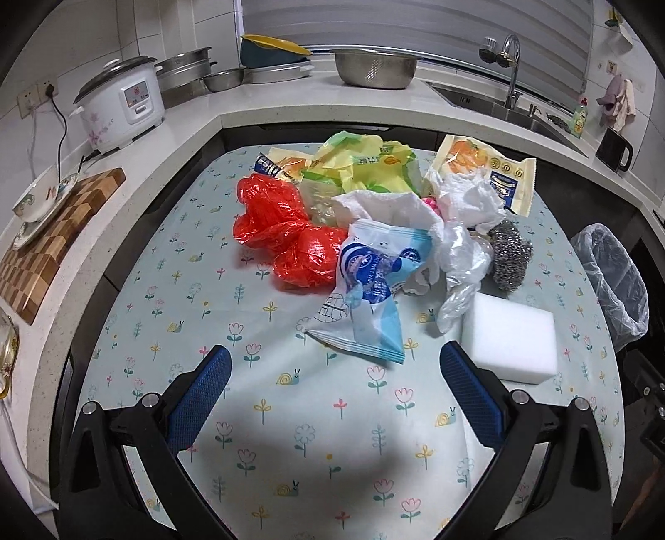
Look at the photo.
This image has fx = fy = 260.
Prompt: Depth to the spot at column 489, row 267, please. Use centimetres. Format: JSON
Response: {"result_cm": 22.0}

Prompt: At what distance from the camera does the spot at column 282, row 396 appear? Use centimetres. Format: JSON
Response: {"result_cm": 18.9}

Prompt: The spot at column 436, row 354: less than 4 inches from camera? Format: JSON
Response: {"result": false}

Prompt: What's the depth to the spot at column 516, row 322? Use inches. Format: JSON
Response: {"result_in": 7.3}

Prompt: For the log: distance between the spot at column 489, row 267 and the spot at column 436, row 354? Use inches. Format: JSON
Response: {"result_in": 3.9}

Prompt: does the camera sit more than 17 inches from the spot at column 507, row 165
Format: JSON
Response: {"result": false}

